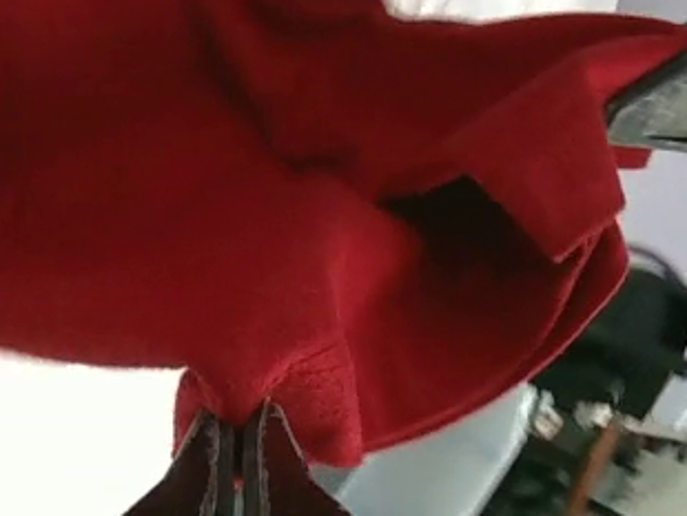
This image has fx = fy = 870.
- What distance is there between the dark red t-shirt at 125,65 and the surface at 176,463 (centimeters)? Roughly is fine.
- 15 centimeters
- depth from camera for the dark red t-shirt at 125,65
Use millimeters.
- 230 millimeters
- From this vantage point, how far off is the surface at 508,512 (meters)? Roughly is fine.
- 3.85 meters
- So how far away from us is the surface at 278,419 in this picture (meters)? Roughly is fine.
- 0.13 meters
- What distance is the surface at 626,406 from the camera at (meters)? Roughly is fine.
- 0.55 meters
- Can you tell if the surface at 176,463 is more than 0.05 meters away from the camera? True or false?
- true
